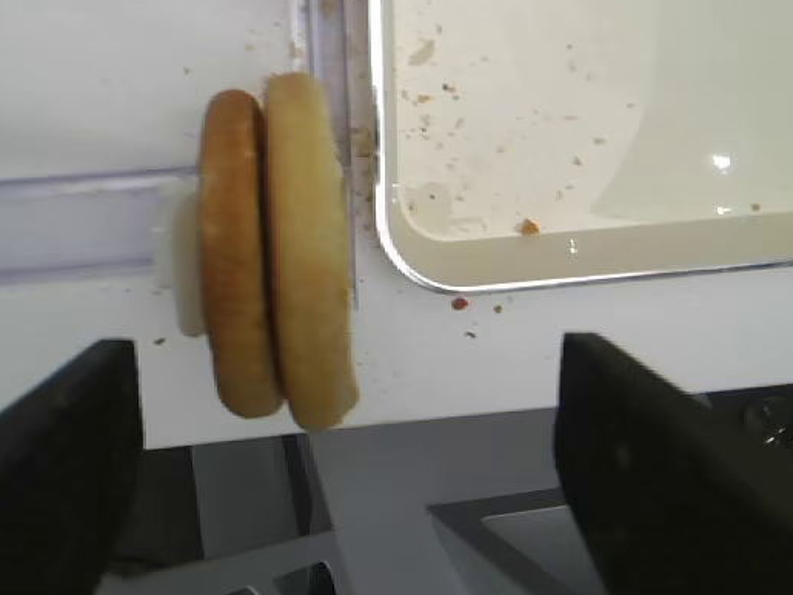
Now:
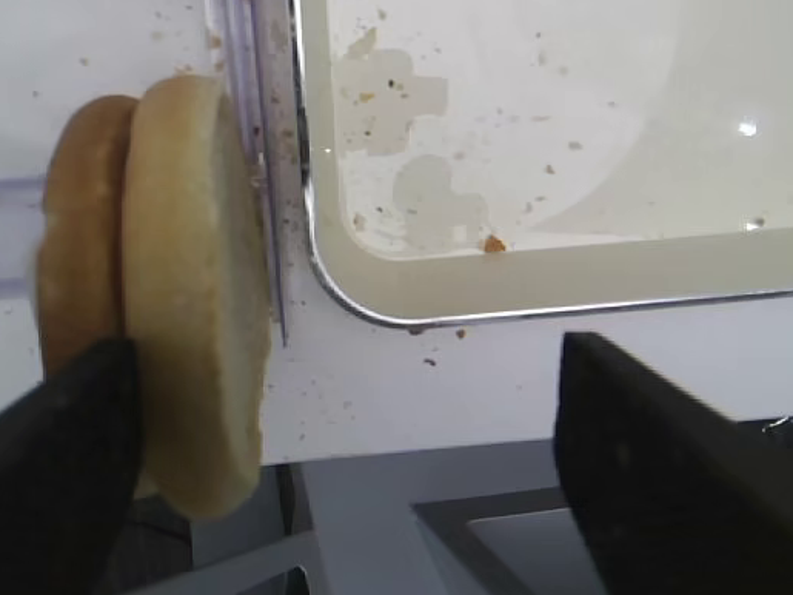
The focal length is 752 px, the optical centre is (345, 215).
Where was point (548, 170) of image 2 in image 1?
[576, 162]
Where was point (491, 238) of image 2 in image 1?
[527, 221]
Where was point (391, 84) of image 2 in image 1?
[445, 87]
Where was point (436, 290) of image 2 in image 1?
[483, 265]
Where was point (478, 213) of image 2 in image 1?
[516, 200]
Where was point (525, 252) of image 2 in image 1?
[556, 234]
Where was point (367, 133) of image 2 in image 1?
[423, 130]
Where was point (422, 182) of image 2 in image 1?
[469, 173]
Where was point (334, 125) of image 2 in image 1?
[396, 123]
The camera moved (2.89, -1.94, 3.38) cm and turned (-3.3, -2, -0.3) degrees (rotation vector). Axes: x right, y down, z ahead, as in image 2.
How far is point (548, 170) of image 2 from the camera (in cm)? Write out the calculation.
Same point in image 1: (576, 162)
Lens distortion: small
With the camera's turn undone = (576, 162) rotated by (3.3, 2, 0.3) degrees = (607, 119)
Parallax in x = 607 - 548 = 59 px
Pixels from centre = 607 - 345 = 262 px
Depth = (focal length × move right - pixels from centre × move ahead) / parallax = (752 × 2.89 - 262 × 3.38) / 59 = (2173.28 - 885.56) / 59 = 1287.72 / 59 = 21.8 cm
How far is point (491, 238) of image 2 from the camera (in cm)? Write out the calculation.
Same point in image 1: (527, 221)
Lens distortion: small
With the camera's turn undone = (527, 221) rotated by (3.3, 2, 0.3) degrees = (555, 179)
Parallax in x = 555 - 491 = 64 px
Pixels from centre = 555 - 345 = 210 px
Depth = (focal length × move right - pixels from centre × move ahead) / parallax = (752 × 2.89 - 210 × 3.38) / 64 = (2173.28 - 709.8) / 64 = 1463.48 / 64 = 22.9 cm
